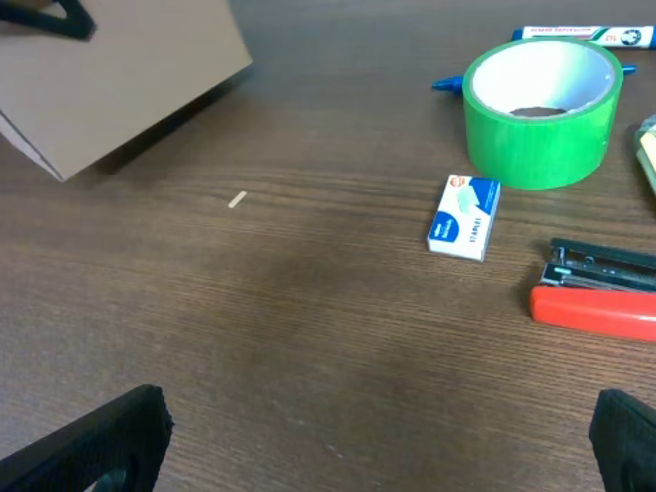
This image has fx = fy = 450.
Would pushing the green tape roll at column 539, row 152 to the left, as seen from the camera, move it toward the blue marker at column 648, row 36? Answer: No
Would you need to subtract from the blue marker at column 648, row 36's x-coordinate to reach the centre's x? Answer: Yes
